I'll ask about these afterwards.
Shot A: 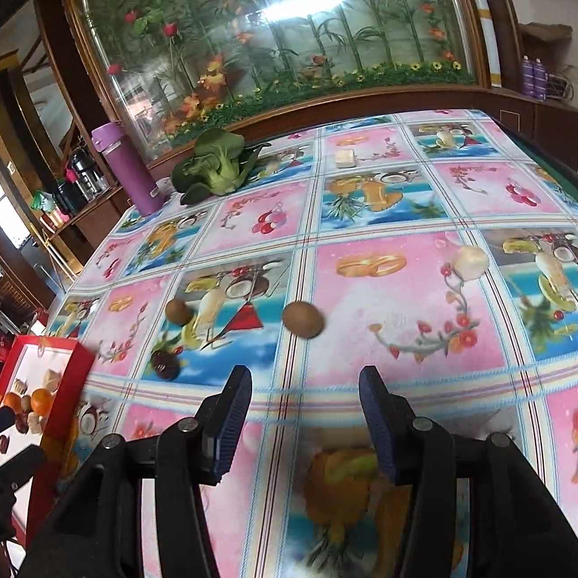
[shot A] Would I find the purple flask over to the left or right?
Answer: left
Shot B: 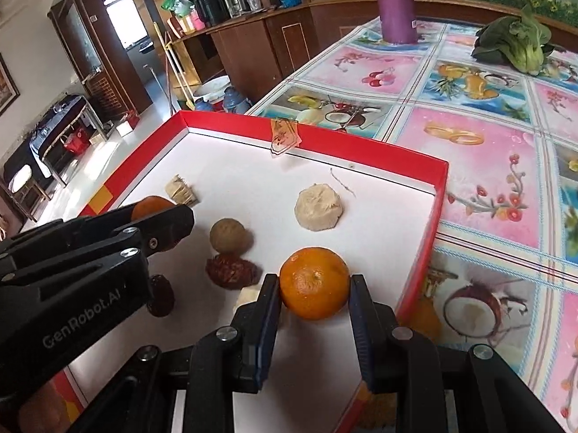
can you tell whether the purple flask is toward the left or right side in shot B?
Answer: right
